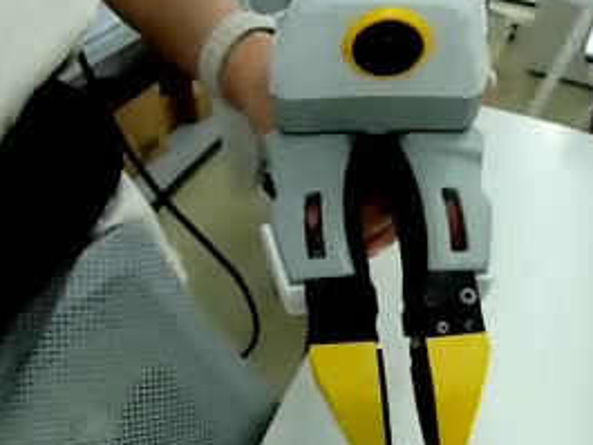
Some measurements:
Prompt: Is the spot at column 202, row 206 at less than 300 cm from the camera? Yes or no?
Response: Yes

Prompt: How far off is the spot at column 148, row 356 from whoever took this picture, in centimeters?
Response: The spot at column 148, row 356 lies at roughly 25.7 cm from the camera.

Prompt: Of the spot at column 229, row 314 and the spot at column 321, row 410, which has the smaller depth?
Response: Measured from the camera, the closer of the spot at column 229, row 314 and the spot at column 321, row 410 is the spot at column 321, row 410.

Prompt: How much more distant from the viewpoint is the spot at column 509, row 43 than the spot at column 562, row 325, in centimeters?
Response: Seen from the camera, the spot at column 509, row 43 lies further off than the spot at column 562, row 325 by about 280.5 cm.

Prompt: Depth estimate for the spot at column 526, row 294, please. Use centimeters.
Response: In this image, the depth of the spot at column 526, row 294 is roughly 34.8 cm.

